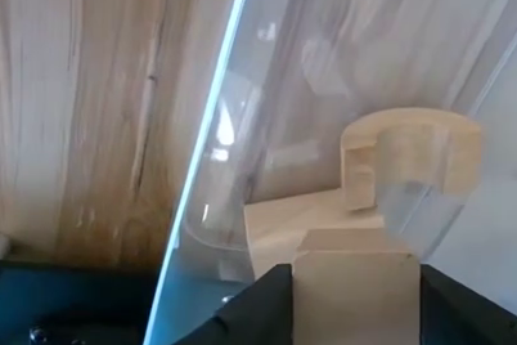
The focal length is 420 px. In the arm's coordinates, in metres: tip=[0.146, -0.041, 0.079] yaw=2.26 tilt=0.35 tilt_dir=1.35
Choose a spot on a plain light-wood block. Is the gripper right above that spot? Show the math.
Plain light-wood block: at (355, 267)
Going straight down, the gripper lands at: (357, 286)
Error right in the image: about -0.003 m
Error up in the image: about 0.013 m
Image right, in the arm's axes = (cos(yaw), sin(yaw)) = (cos(2.26), sin(2.26)) = (-0.636, 0.772)
Image up, in the arm's axes = (-sin(yaw), cos(yaw)) = (-0.772, -0.636)
Move = error right * image right + error up * image up = -0.003 * (-0.636, 0.772) + 0.013 * (-0.772, -0.636) = (-0.008, -0.011) m
New position = tip + move = (0.146, -0.041) + (-0.008, -0.011) = (0.138, -0.052) m
Distance to move = sqrt((-0.008)^2 + (-0.011)^2) = 0.014 m
Lined up (within 0.02 m)? 0.014 < 0.02, so yes
